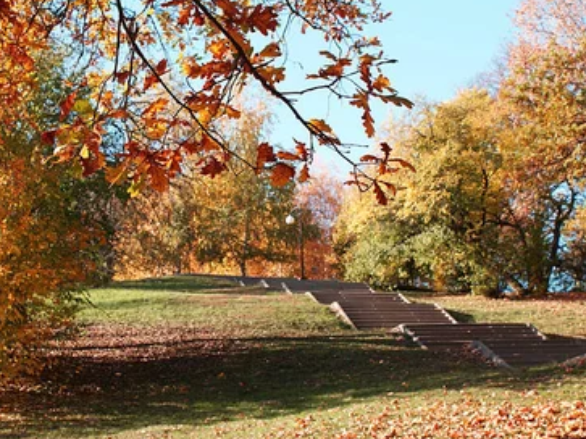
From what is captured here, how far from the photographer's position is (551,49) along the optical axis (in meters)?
16.9

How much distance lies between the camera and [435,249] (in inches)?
1155

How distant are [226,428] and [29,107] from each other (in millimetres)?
7963

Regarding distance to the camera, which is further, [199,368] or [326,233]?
[326,233]

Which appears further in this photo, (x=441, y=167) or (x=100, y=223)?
(x=441, y=167)

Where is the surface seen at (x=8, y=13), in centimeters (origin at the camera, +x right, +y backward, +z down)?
(-139, -411, -101)

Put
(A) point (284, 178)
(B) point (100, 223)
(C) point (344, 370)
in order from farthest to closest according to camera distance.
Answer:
(B) point (100, 223), (C) point (344, 370), (A) point (284, 178)

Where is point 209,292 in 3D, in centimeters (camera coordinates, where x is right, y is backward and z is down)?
(-282, -2833, 246)

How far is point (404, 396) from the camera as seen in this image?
500 inches

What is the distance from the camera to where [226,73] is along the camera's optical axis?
367 centimetres

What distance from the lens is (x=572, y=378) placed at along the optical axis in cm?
1257

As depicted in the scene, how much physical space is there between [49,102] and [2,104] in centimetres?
1144

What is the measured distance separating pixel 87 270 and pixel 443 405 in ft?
22.1

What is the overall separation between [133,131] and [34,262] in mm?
10341

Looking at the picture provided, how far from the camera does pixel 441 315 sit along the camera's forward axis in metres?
23.0

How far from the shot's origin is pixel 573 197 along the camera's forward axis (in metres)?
29.6

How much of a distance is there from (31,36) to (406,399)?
7.64 m

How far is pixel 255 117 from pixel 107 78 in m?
35.3

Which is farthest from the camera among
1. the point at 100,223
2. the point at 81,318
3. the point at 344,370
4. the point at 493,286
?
the point at 493,286

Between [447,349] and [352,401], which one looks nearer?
[352,401]

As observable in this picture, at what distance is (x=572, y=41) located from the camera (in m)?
29.3

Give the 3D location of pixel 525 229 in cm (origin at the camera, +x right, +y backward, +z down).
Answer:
(800, -3003, 38)

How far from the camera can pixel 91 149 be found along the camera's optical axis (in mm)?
3313
